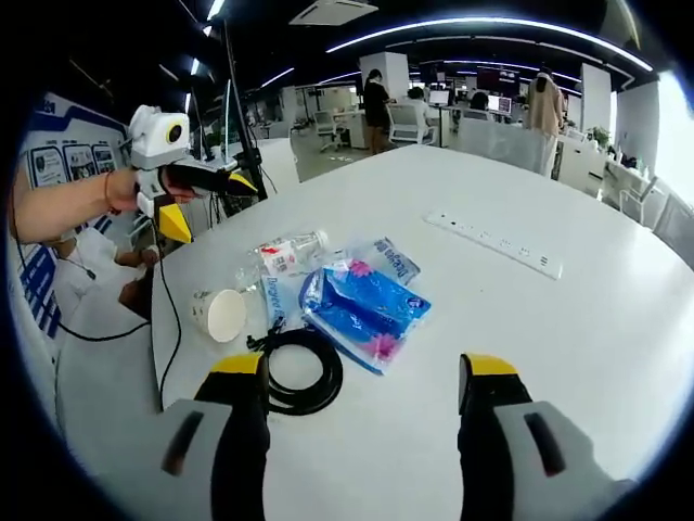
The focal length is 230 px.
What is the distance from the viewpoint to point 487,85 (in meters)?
2.09

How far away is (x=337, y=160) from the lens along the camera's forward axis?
367.0 centimetres

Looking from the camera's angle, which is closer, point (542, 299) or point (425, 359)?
point (425, 359)

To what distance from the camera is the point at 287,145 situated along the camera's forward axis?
1907mm

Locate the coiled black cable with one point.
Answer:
(296, 370)

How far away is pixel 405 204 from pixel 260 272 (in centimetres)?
34.5

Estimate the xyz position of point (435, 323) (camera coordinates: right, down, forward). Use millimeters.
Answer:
(95, 87, 261)

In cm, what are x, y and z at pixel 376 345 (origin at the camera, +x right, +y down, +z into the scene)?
(2.0, 10.0, 23.3)

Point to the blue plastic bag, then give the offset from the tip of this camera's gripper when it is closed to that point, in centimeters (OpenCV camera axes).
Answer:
(363,309), offset (-0.5, 0.8, 12.5)

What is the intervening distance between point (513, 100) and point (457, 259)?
3.26m

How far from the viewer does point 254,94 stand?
4.16m

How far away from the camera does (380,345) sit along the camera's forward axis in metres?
0.23

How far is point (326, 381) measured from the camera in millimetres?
213

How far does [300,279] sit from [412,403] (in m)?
0.24

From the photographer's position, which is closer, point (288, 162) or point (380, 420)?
point (380, 420)

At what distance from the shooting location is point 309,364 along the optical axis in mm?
239

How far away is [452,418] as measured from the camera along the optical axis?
16.6 centimetres

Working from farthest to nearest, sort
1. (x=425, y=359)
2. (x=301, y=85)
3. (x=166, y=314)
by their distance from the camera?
(x=301, y=85)
(x=166, y=314)
(x=425, y=359)

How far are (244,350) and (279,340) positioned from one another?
0.06 meters
